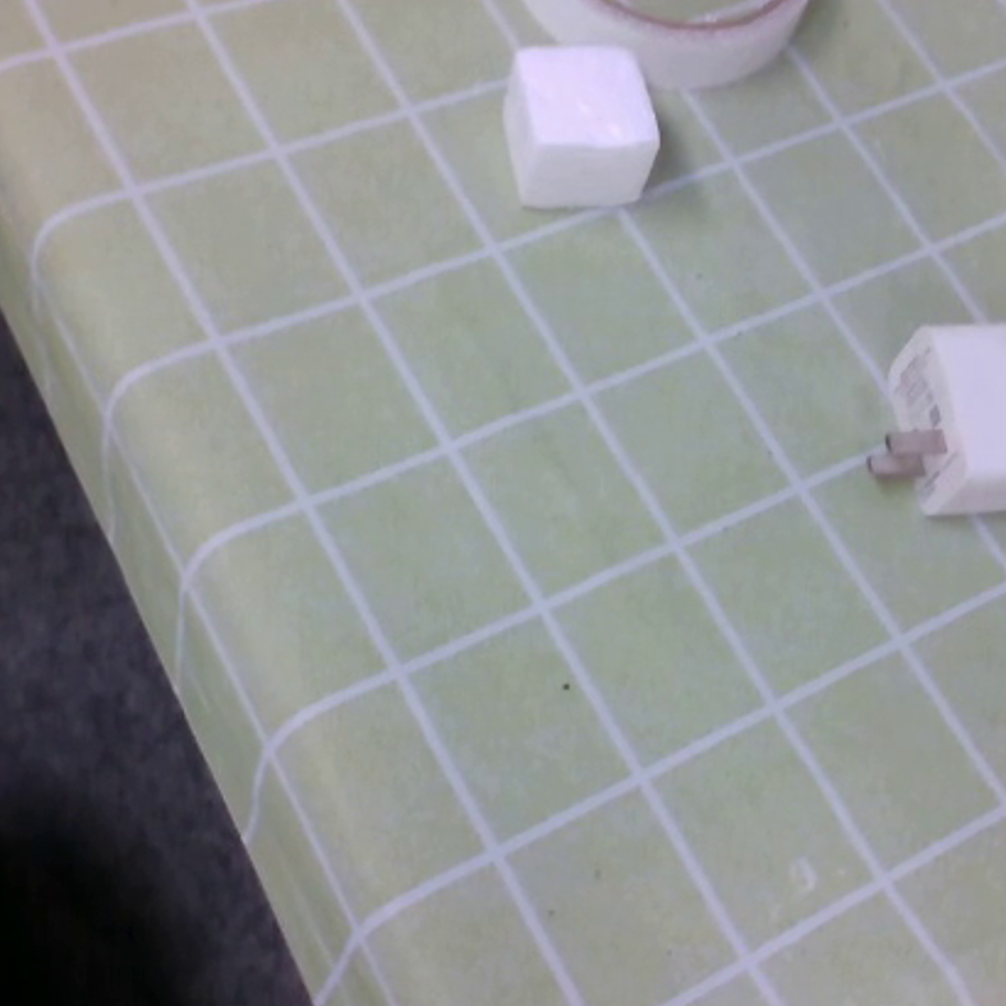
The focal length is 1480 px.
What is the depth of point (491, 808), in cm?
33.1
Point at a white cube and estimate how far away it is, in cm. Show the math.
Location: (582, 126)
Endpoints: (581, 47), (581, 207)
Size in the image = 207 - 47 = 160 px
Actual size ~ 4.0 cm
Distance from the camera = focal length * actual size / size in the image = 1480 * 4.0 / 160 = 37.0 cm
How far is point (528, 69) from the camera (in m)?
0.383
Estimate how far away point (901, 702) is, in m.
0.363
